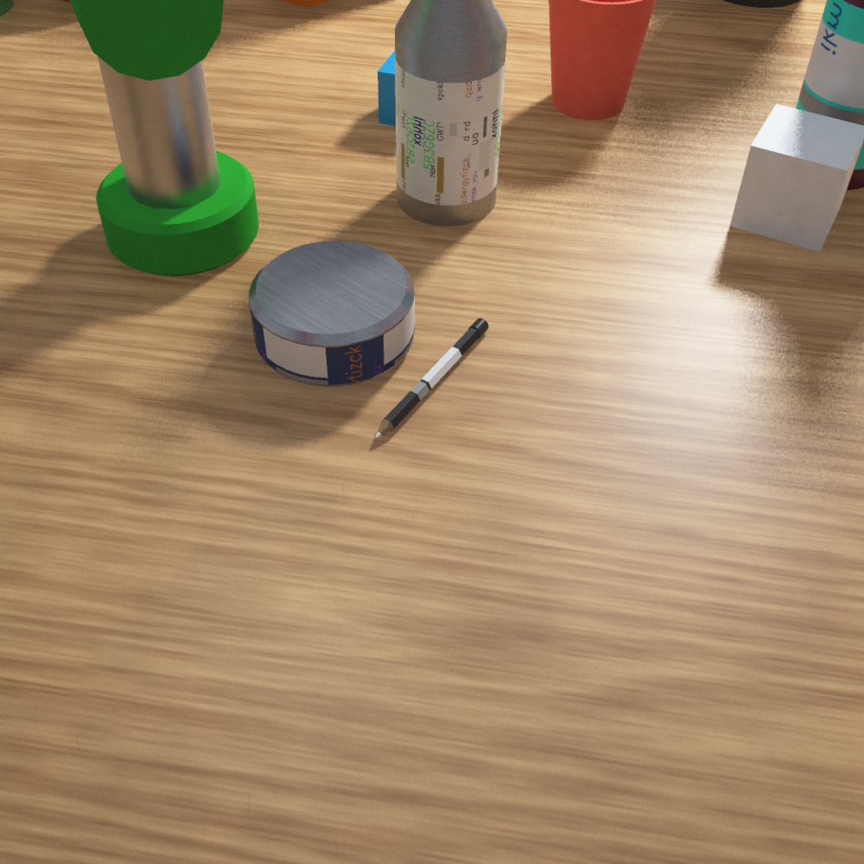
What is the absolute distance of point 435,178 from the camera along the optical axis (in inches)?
23.75

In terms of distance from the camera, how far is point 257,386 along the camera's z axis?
1.726 feet

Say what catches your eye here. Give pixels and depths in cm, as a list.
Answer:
- pencil [432,377]: 52.2 cm
- can [333,313]: 51.3 cm

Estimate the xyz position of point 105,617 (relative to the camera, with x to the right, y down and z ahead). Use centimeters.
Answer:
(-13.5, 7.7, 42.8)

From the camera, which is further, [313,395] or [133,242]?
[133,242]

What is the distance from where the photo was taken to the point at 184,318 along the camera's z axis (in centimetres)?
56.3

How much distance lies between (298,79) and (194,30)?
0.261 m

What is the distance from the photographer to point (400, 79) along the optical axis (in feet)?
1.892

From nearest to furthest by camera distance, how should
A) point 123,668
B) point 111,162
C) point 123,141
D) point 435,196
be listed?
1. point 123,668
2. point 123,141
3. point 435,196
4. point 111,162

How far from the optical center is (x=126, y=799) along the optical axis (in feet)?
1.228

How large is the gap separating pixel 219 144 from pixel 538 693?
44.7cm

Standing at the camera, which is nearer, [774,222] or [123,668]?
[123,668]

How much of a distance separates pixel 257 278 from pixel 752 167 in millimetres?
294

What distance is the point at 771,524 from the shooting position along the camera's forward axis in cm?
46.8

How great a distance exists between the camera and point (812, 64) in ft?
2.069

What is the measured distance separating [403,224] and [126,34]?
0.198m

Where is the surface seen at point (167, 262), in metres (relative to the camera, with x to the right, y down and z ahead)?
(-0.148, -0.095, 0.577)

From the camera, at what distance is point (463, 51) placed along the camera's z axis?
1.799 ft
